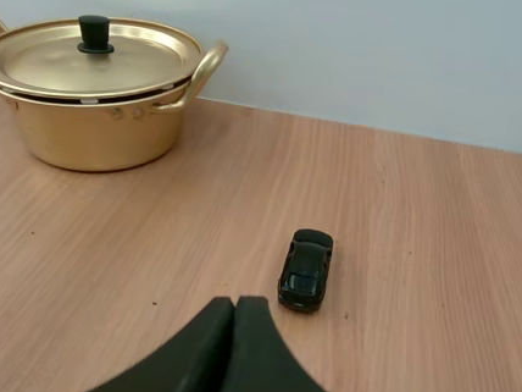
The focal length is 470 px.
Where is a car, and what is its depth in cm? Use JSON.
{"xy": [306, 270], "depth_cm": 28.1}
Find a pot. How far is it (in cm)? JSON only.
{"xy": [94, 90], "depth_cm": 32.2}
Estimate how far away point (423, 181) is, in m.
0.414
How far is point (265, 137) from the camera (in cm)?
44.7
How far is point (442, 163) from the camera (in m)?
0.444
